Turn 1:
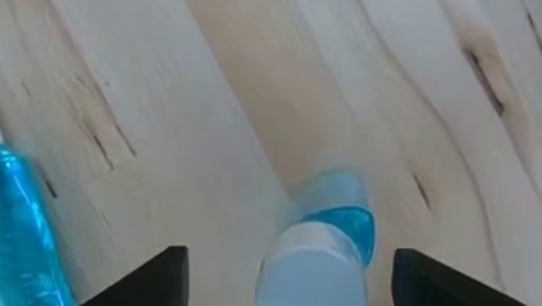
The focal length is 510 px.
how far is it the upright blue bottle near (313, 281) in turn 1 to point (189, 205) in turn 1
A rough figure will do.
The distance is about 101 mm.
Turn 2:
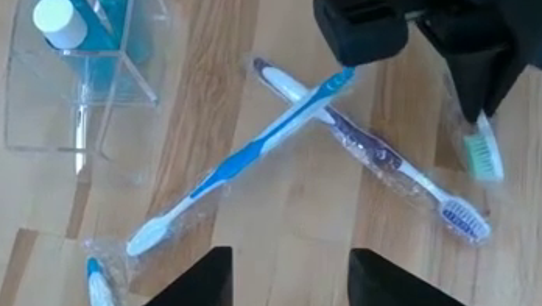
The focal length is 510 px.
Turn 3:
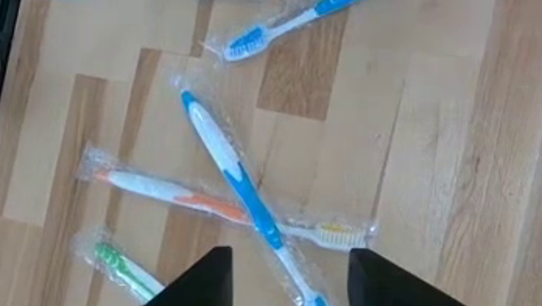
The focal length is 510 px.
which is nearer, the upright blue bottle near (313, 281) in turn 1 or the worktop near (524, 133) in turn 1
Closer: the upright blue bottle
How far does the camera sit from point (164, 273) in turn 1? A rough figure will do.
It's roughly 86 mm from the lens.
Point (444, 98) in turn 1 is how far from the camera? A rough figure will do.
183 mm, roughly.
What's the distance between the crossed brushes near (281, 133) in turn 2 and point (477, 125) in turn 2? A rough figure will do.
They're about 121 mm apart.
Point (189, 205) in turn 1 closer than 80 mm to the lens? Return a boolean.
False
